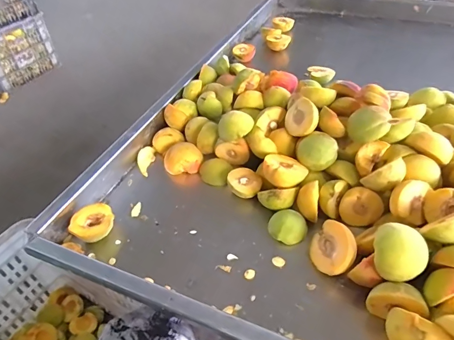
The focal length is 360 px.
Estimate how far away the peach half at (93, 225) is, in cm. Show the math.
Edge pixels: (69, 222), (113, 222)
Actual span ≈ 6.6 cm
Span in the image = 113 − 69 = 44 px
Depth = focal length × actual span / span in the image = 360 × 6.6 / 44 = 54.0 cm
